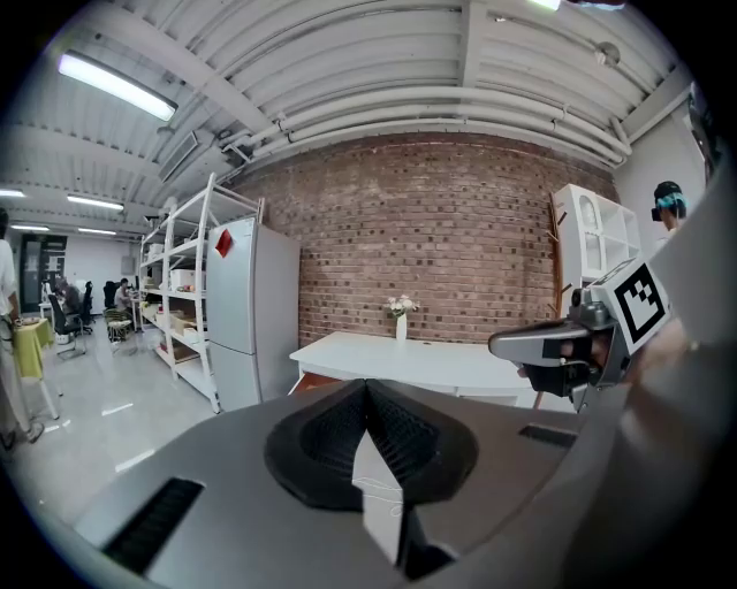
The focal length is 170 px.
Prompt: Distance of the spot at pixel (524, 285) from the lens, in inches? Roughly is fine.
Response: 42 inches

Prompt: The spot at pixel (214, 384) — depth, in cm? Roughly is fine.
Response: 110 centimetres

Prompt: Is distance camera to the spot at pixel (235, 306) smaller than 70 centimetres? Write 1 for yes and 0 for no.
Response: 0

